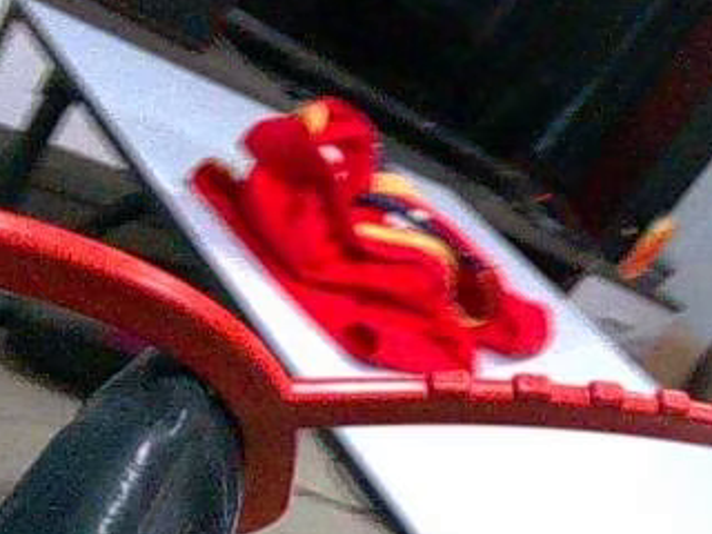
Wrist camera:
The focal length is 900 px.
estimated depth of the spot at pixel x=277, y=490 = 99 mm
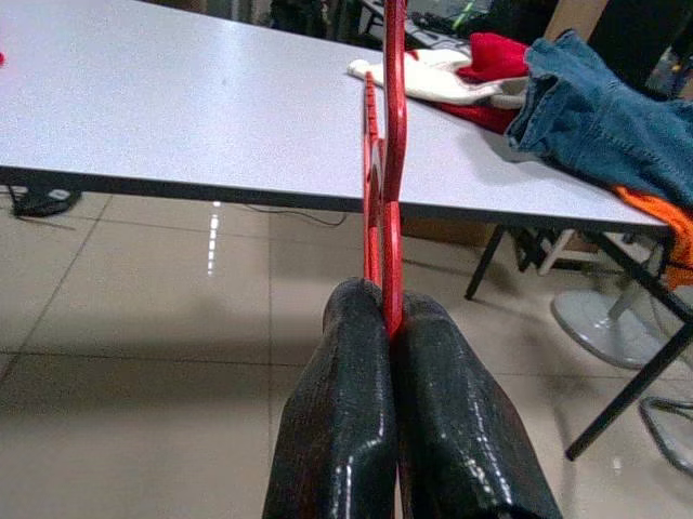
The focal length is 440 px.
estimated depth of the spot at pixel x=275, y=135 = 492 mm
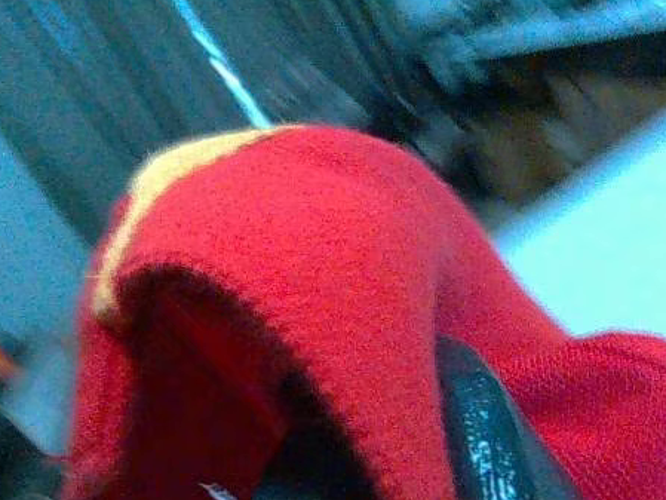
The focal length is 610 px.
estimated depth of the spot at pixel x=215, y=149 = 97 mm
